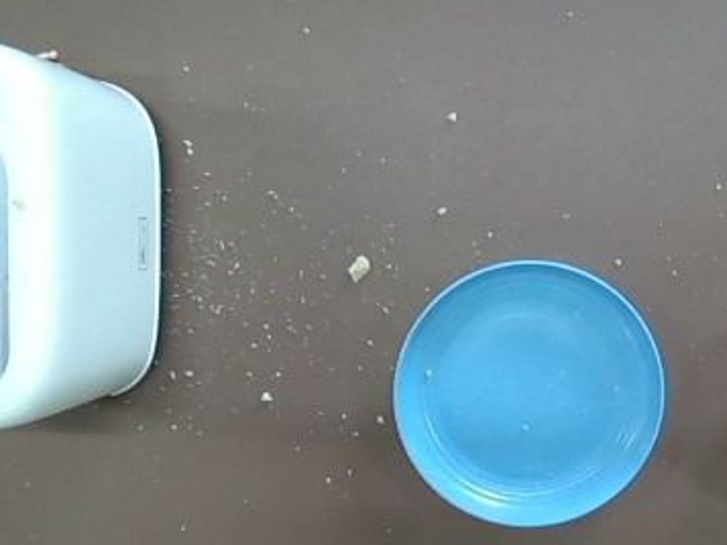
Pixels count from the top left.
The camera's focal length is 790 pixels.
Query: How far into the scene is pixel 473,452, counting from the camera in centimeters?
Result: Close to 58.6 cm.
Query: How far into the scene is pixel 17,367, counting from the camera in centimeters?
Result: Close to 46.4 cm.
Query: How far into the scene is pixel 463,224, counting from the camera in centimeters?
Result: Close to 58.8 cm.
